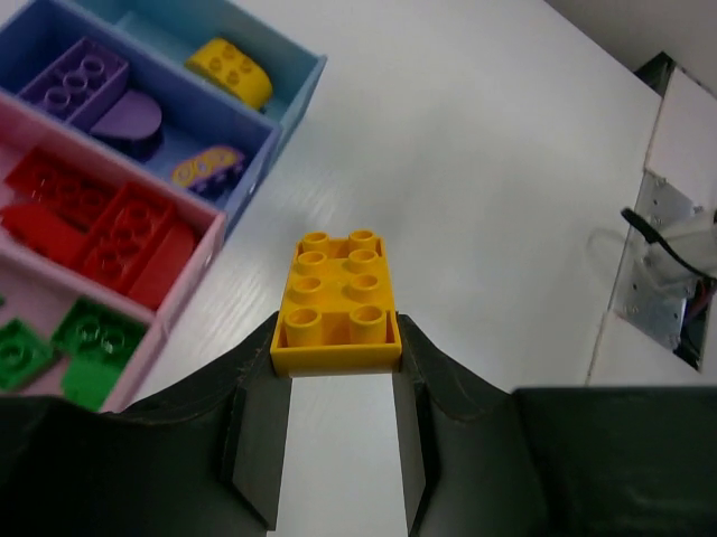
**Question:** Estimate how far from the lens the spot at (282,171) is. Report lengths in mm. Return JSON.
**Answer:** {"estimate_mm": 369}

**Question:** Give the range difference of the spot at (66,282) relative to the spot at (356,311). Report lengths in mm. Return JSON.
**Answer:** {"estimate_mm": 117}

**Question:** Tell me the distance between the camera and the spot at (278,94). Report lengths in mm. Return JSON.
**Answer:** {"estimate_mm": 373}

